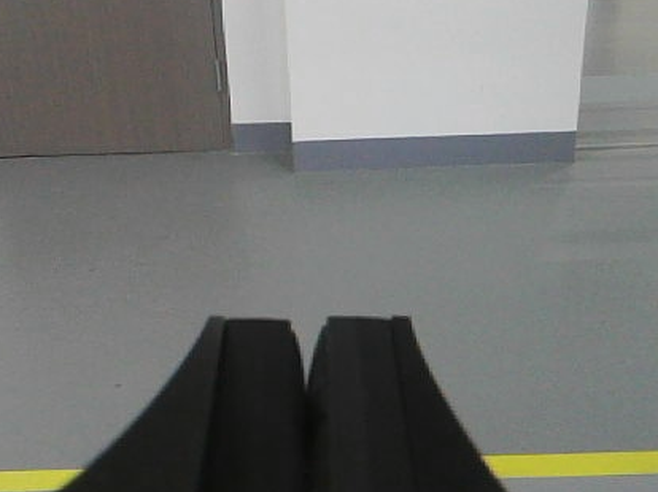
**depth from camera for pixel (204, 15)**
104.6 inches

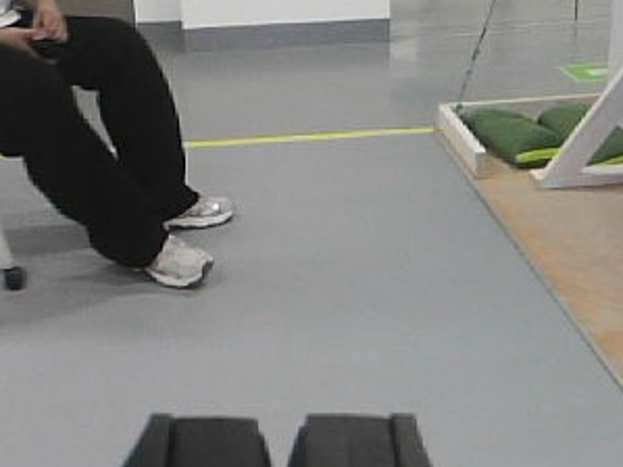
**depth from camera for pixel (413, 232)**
103.2 inches

